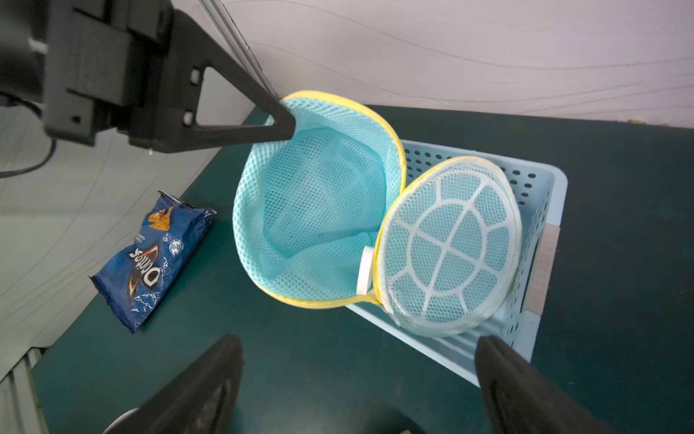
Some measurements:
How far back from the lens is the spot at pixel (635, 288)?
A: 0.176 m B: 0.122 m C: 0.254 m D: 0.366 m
C
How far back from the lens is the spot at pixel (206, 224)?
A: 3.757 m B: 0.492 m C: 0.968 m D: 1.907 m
B
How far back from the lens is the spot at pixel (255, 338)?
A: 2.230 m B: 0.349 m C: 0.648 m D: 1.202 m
B
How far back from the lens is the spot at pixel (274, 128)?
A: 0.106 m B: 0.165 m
B
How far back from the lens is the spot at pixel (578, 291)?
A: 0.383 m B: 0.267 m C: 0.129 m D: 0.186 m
B
